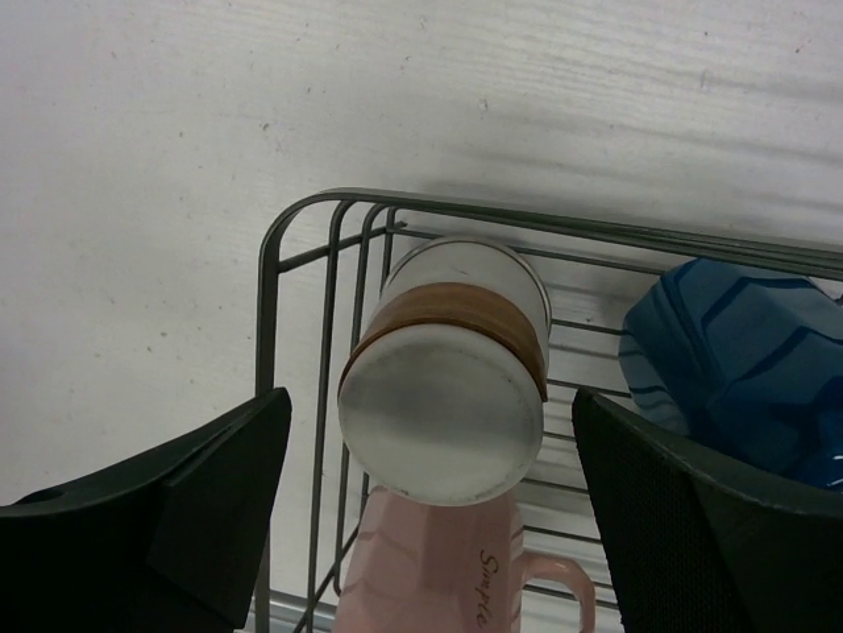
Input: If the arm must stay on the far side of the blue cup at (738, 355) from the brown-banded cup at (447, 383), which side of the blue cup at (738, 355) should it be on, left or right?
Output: right
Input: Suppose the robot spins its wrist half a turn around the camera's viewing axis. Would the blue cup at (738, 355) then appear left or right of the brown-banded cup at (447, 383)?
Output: left
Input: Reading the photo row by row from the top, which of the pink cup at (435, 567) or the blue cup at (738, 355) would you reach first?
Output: the blue cup
